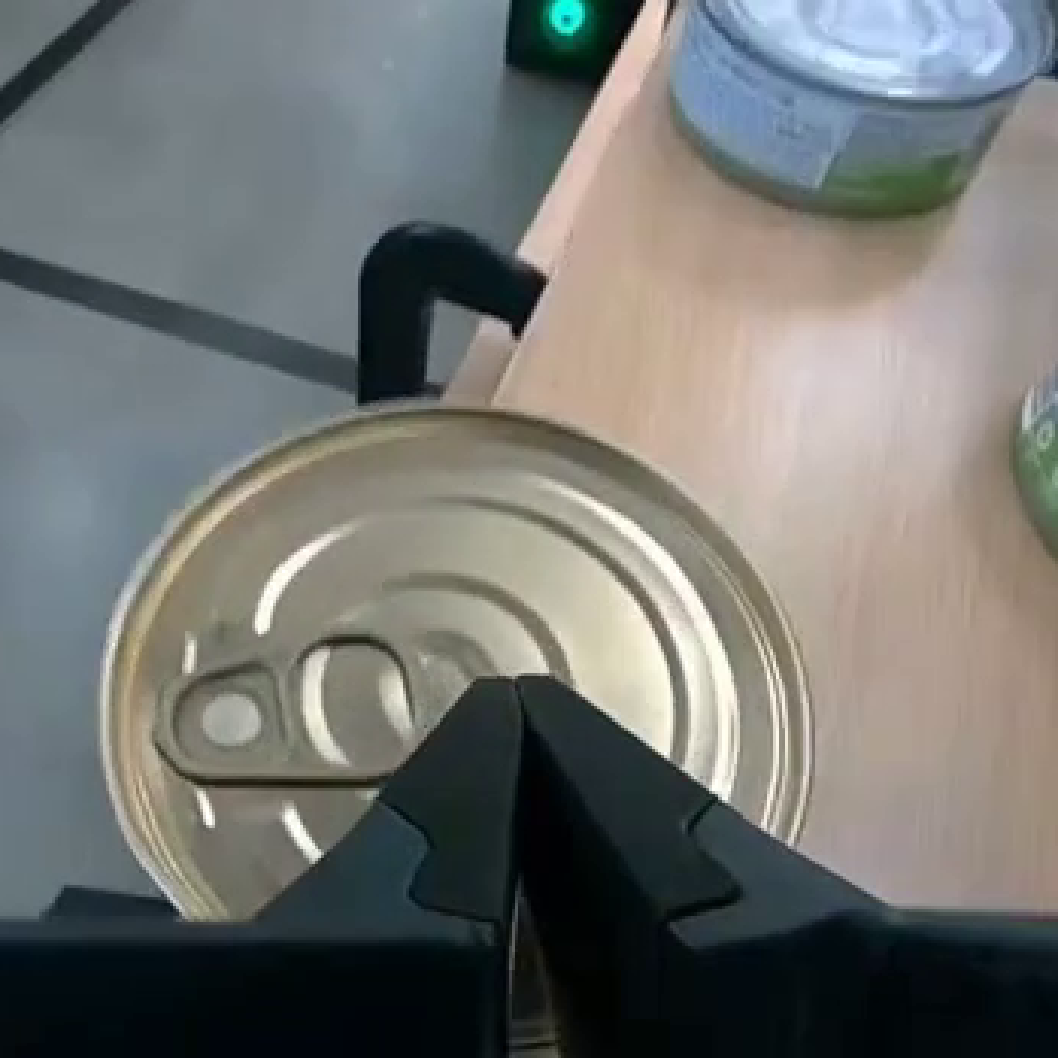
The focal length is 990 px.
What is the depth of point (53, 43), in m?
1.856
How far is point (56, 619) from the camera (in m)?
1.190
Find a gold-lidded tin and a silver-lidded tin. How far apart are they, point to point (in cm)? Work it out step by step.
Gold-lidded tin: at (438, 547), depth ≈ 15.0 cm
Silver-lidded tin: at (841, 95), depth ≈ 21.0 cm
Difference across the image ≈ 13.1 cm
Depth difference = 21.0 - 15.0 = 6.0 cm
Distance = √(difference across the image² + depth difference²) = √(13.1² + 6.0²) = 14.4 cm
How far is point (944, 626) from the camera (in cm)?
17.0
